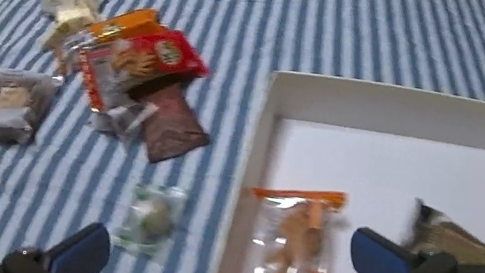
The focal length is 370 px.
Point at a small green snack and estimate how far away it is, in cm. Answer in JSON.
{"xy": [155, 211], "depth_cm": 26.0}
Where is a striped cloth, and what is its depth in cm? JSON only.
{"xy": [351, 19], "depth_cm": 40.7}
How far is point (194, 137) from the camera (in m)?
0.32
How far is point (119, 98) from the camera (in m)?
0.32
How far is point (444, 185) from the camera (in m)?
0.27
